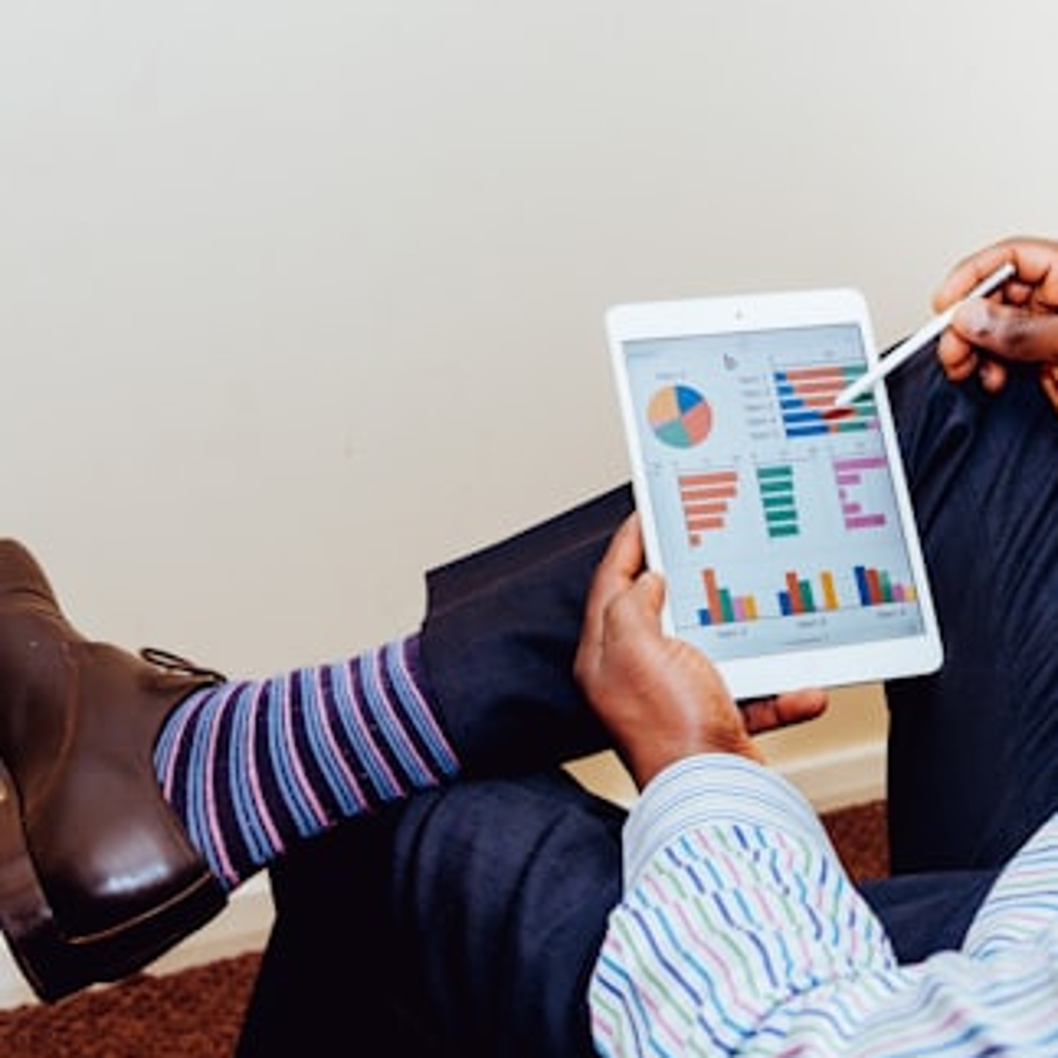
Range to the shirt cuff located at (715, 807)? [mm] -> In camera coordinates, the shirt cuff located at (715, 807) has a depth of 1069 millimeters.
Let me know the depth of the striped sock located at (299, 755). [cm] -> The camera sees the striped sock located at (299, 755) at a depth of 120.4 centimeters.
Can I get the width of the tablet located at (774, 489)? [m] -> The true width of the tablet located at (774, 489) is 0.134 meters.
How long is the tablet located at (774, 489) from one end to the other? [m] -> The longest side of the tablet located at (774, 489) is approximately 0.206 meters.
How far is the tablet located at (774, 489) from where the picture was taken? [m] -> From the viewpoint of this photo, the tablet located at (774, 489) is 1.287 meters away.
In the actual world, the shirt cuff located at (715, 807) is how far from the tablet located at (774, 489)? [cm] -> A straight line from the shirt cuff located at (715, 807) to the tablet located at (774, 489) would be 25.7 centimeters long.
